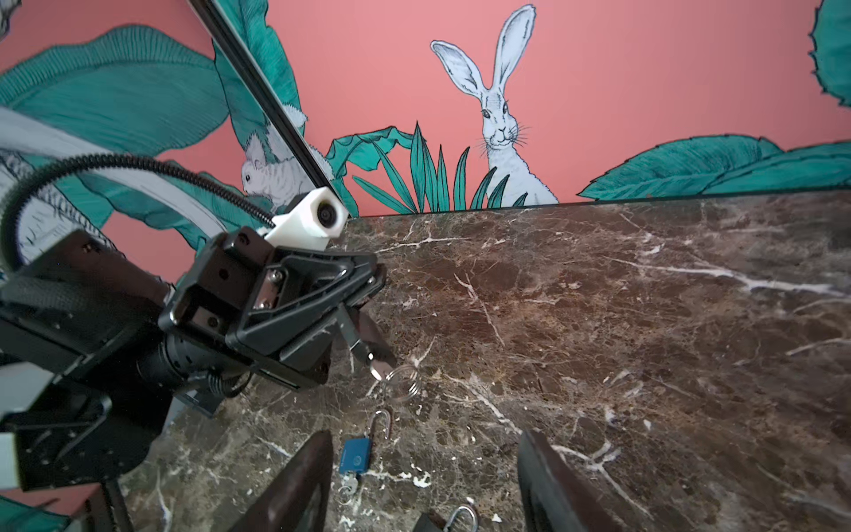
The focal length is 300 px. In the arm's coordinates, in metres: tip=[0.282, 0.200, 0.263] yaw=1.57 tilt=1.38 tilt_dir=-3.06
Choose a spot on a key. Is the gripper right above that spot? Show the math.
Key: at (364, 355)
Where the gripper would land: below the image
Error right in the image ≈ -0.032 m
Error up in the image ≈ 0.048 m
Image right, in the arm's axes = (cos(yaw), sin(yaw)) = (cos(1.57), sin(1.57)) = (0.001, 1.000)
Image up, in the arm's axes = (-sin(yaw), cos(yaw)) = (-1.000, 0.001)
Move = error right × image right + error up × image up = -0.032 × (0.001, 1.000) + 0.048 × (-1.000, 0.001) = (-0.048, -0.032) m
Goal = tip + move = (0.282, 0.200) + (-0.048, -0.032) = (0.234, 0.168) m
Length of the move = √((-0.048)² + (-0.032)²) = 0.058 m
Lined up (within 0.02 m)? 0.058 ≥ 0.02, so no
